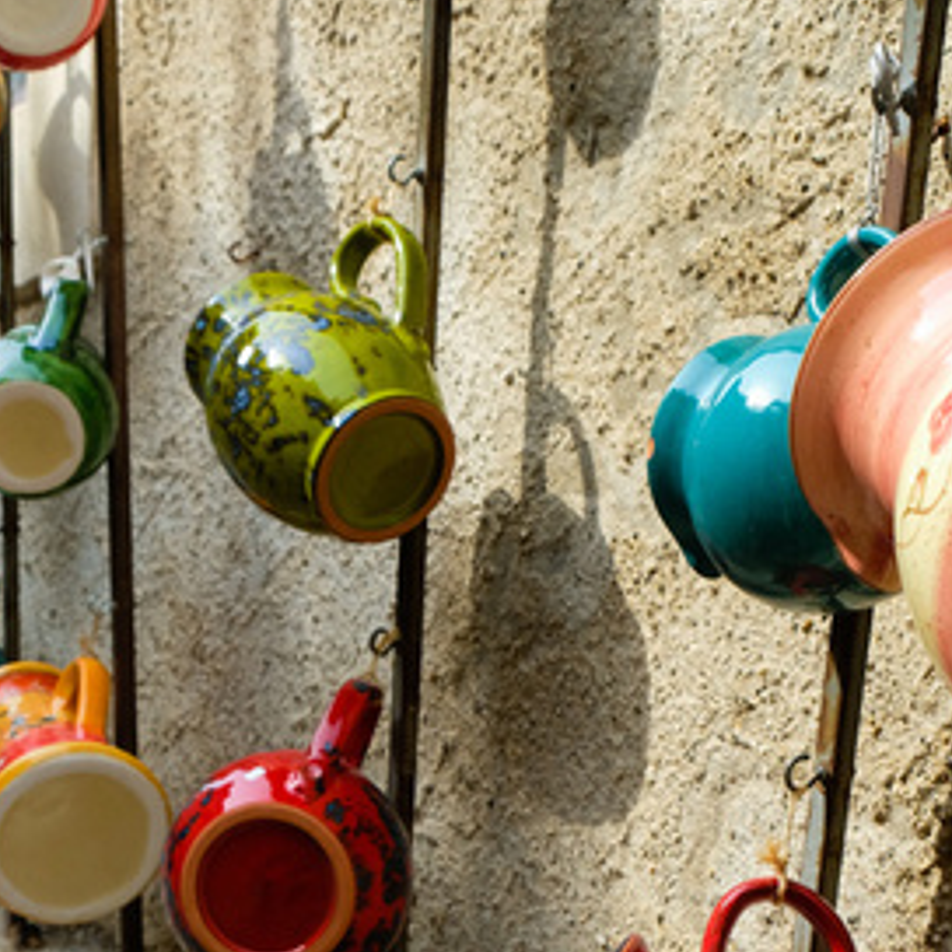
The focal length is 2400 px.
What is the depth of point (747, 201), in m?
0.973
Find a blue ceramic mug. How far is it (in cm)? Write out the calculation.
Location: (754, 460)
Edge pixels: (743, 589), (827, 250)
Size in pixels = sqrt((827 - 743)^2 + (589 - 250)^2) = 349 px
Physical size: about 11.8 cm
Distance = focal length * physical size / size in pixels = 2400 * 11.8 / 349 = 81.1 cm
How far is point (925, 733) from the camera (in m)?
0.903
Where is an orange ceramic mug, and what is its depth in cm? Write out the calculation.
Location: (57, 796)
Edge pixels: (15, 663), (96, 915)
Size in pixels = sqrt((96 - 15)^2 + (915 - 663)^2) = 265 px
Physical size: about 13.9 cm
Distance = focal length * physical size / size in pixels = 2400 * 13.9 / 265 = 125.9 cm
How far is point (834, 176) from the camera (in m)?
0.930
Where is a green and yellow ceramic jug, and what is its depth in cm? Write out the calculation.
Location: (327, 393)
Edge pixels: (292, 278), (372, 540)
Size in pixels = sqrt((372 - 292)^2 + (540 - 278)^2) = 274 px
Physical size: about 11.6 cm
Distance = focal length * physical size / size in pixels = 2400 * 11.6 / 274 = 101.6 cm
